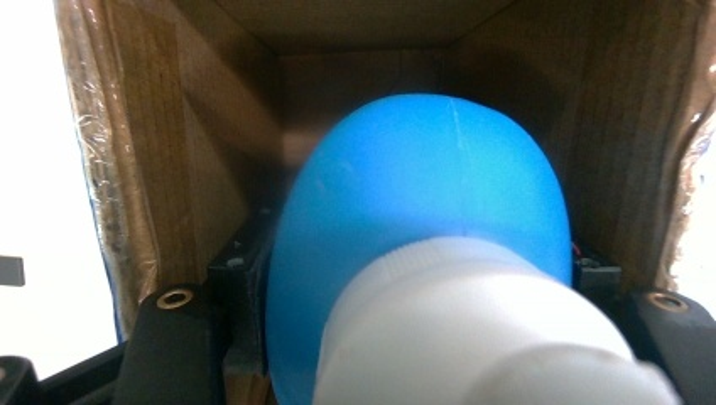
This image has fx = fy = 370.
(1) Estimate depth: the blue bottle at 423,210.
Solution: 6.8 centimeters.
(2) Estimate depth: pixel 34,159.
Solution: 23.1 centimeters.
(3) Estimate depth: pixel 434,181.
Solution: 6.9 centimeters.
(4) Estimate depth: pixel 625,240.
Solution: 7.0 centimeters.
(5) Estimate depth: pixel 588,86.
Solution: 7.8 centimeters.
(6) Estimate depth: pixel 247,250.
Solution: 8.1 centimeters.
